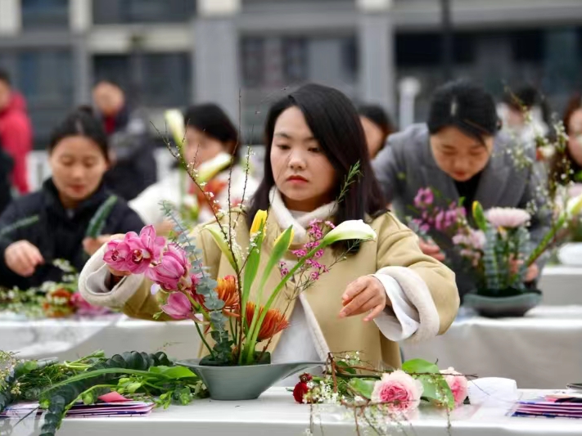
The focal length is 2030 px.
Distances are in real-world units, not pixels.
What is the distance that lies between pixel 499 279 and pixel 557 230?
0.23 meters

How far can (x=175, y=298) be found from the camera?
3.65 metres

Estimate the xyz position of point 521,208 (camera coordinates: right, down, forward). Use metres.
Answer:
(0.77, -0.03, 6.73)

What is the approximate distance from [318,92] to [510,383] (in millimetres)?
1065

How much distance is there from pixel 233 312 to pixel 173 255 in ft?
0.74

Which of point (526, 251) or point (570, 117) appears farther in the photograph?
point (570, 117)

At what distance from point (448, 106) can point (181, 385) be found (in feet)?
8.66

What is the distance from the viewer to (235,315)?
3.74m

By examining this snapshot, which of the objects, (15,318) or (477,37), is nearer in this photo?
(15,318)

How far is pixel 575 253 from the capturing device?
7.58 meters

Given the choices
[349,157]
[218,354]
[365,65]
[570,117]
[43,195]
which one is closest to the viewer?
[218,354]

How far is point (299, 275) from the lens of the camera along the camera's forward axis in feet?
14.6

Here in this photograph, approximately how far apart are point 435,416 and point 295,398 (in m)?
0.39

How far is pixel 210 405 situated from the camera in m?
3.72

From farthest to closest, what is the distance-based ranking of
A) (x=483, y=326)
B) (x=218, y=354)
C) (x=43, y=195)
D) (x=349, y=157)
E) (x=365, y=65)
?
(x=365, y=65)
(x=43, y=195)
(x=483, y=326)
(x=349, y=157)
(x=218, y=354)

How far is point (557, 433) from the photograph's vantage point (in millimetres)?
3278

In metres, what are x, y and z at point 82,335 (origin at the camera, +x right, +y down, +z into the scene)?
(-0.62, 0.35, 6.03)

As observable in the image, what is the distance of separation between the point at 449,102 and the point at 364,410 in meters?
3.02

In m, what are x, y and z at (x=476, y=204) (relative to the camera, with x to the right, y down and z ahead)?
(0.56, -0.04, 6.13)

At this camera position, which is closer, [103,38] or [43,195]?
[43,195]

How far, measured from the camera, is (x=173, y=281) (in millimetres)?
3594

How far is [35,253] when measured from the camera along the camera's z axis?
6070 millimetres

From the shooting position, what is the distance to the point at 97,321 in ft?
20.4
